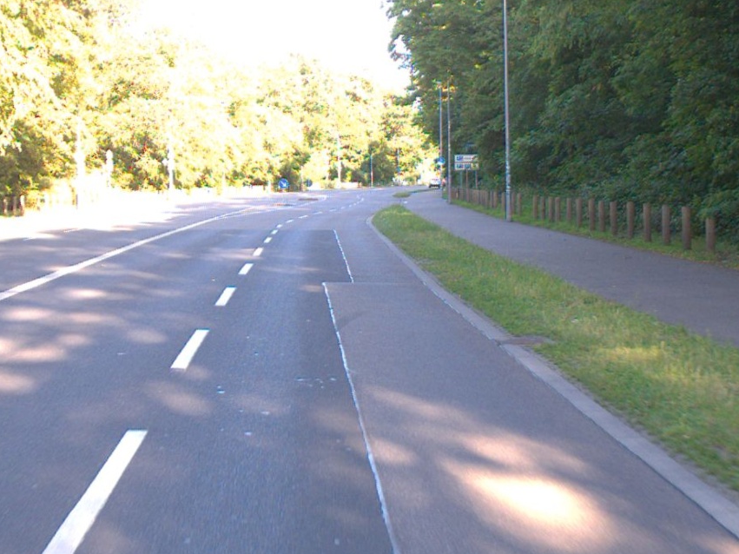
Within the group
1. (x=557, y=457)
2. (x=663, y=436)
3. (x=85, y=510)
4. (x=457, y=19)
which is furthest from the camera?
(x=457, y=19)

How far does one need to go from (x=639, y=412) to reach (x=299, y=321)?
663 centimetres

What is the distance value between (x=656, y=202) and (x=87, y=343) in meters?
24.5

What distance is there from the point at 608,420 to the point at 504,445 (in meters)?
1.33

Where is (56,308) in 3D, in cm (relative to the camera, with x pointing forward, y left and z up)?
(1753, 393, -38)

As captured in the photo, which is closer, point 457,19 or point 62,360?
point 62,360

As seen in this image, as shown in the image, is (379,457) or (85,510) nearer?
(85,510)

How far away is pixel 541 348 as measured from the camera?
532 inches

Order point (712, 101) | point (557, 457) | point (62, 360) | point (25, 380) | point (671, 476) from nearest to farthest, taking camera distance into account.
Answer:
point (671, 476), point (557, 457), point (25, 380), point (62, 360), point (712, 101)

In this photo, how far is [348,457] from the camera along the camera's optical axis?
8059mm

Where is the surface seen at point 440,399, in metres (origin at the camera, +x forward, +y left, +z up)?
(10.32, -0.52, -0.84)

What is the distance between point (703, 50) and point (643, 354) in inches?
530

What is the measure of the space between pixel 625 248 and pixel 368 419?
21.9m

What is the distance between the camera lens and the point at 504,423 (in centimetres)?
935

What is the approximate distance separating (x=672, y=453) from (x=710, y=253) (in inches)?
734

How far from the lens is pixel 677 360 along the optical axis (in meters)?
11.0

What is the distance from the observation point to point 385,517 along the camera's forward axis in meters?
6.68

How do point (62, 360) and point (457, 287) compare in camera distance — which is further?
point (457, 287)

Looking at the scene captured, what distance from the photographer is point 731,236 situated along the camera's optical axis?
99.2 ft

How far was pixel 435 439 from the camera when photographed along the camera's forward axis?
343 inches

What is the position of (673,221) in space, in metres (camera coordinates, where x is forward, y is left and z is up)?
(33.28, -7.14, 1.25)

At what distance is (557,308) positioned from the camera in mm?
16602

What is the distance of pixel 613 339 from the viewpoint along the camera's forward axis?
45.1 ft
